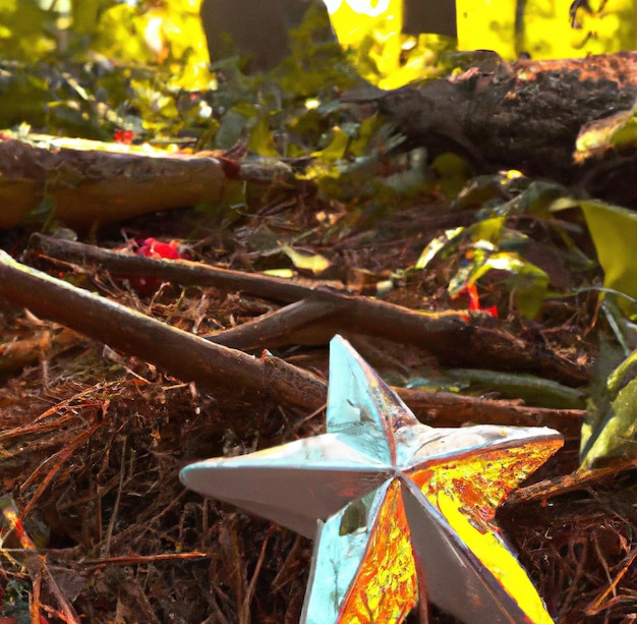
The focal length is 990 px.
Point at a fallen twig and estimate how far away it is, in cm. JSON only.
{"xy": [335, 316], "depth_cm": 35.7}
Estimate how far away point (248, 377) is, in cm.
30.4
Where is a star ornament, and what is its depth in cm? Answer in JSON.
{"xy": [392, 507], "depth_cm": 25.3}
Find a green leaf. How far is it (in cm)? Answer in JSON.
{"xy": [306, 261], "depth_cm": 42.7}
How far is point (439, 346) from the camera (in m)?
0.360
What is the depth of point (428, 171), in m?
0.518
